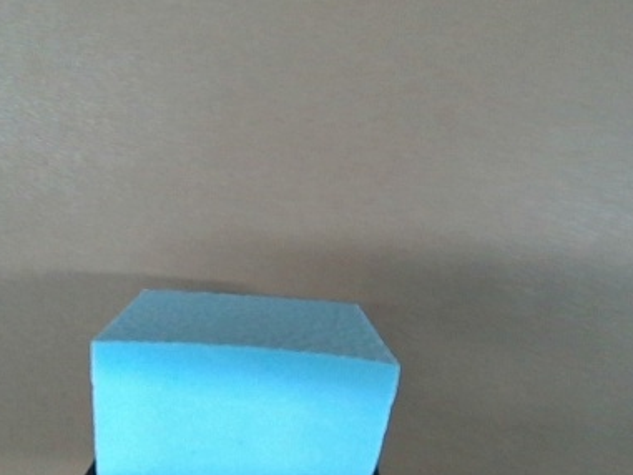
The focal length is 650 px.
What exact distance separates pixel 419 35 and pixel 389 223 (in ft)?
0.217

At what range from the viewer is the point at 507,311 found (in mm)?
238

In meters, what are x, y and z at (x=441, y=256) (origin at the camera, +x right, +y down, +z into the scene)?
(0.044, 0.007, 0.234)

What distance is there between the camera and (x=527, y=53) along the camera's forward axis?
234 millimetres

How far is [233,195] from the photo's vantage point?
0.735ft

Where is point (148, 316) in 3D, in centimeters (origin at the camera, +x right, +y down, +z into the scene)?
(-3.9, 1.9, 14.8)

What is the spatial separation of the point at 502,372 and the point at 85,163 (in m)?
0.167

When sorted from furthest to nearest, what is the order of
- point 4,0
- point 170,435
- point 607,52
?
point 607,52
point 4,0
point 170,435

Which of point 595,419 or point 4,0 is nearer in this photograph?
point 4,0

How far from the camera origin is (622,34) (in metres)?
0.238

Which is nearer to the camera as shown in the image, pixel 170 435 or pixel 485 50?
pixel 170 435

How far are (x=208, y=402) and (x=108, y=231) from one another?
0.379 ft

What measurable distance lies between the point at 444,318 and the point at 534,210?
0.051 meters

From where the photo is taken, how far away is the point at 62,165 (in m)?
0.216

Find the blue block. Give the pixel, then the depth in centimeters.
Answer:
[240,411], 12.2 centimeters

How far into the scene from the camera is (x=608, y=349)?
0.243m

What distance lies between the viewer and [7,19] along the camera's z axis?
212mm

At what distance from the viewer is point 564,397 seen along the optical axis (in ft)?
0.794
